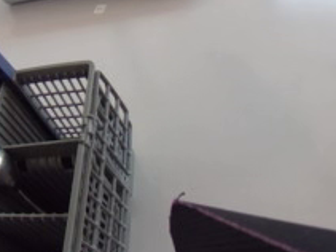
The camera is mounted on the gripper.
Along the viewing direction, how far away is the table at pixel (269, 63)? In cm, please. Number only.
36.5

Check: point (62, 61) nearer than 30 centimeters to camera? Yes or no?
No.

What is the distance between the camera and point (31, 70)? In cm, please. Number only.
25.4

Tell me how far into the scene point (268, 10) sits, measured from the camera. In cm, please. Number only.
40.8

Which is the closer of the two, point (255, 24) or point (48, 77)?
point (48, 77)

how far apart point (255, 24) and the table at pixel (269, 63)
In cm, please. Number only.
6.1

